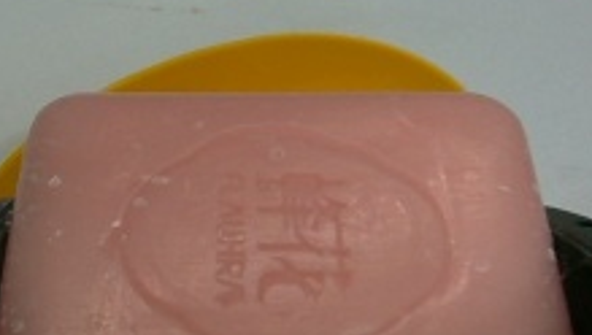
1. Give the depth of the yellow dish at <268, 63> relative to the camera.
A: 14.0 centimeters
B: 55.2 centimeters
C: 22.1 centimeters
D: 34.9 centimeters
A
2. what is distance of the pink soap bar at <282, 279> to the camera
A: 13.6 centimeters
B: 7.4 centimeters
B
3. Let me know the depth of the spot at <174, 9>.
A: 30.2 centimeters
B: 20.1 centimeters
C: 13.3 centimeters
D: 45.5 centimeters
B
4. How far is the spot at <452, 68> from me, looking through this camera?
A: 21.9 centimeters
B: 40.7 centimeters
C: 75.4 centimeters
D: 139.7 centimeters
A
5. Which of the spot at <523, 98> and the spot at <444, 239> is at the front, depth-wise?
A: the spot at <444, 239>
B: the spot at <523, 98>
A
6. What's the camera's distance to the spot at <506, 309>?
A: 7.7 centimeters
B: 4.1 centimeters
A
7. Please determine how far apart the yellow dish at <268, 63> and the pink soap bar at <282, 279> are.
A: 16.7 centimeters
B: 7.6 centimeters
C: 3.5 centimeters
B
